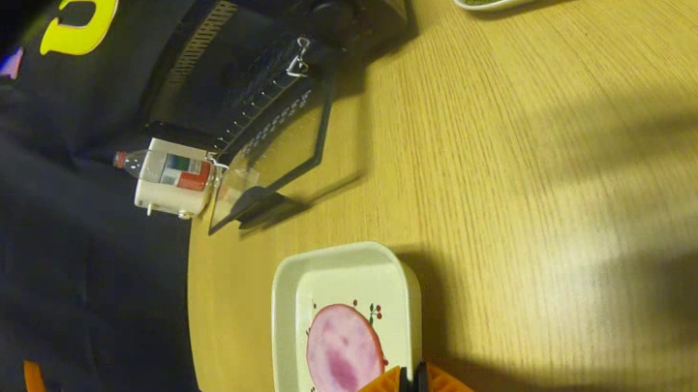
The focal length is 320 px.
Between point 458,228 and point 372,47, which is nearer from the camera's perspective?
point 458,228

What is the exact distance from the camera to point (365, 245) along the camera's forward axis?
16.7 cm

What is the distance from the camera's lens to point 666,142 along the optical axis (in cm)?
8.4

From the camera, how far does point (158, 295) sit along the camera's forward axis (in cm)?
101.5

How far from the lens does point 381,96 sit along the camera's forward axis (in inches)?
10.08

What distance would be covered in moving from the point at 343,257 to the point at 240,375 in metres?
0.319

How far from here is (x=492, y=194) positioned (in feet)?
0.502

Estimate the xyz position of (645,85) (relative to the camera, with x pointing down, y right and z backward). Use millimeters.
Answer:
(-76, 143, -94)

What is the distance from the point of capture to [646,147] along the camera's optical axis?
92 mm

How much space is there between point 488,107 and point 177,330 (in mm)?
1293

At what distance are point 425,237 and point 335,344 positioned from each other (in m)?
0.097

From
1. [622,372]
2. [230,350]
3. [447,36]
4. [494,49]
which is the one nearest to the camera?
[622,372]

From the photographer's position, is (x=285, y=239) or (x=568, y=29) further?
(x=285, y=239)

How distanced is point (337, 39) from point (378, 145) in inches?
4.91

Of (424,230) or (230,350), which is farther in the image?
(230,350)

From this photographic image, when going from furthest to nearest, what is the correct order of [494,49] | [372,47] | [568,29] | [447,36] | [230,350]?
[230,350] > [372,47] > [447,36] > [494,49] > [568,29]

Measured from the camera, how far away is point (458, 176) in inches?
6.84

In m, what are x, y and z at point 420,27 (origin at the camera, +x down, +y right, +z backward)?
(-0.183, 0.056, -0.248)

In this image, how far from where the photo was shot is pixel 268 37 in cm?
38.0

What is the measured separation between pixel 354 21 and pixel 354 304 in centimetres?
24.5

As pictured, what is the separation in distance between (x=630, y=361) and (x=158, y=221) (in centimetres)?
144.4

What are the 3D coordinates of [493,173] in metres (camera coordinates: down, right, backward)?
(-0.016, 0.078, -0.156)

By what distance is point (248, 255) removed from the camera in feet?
1.229
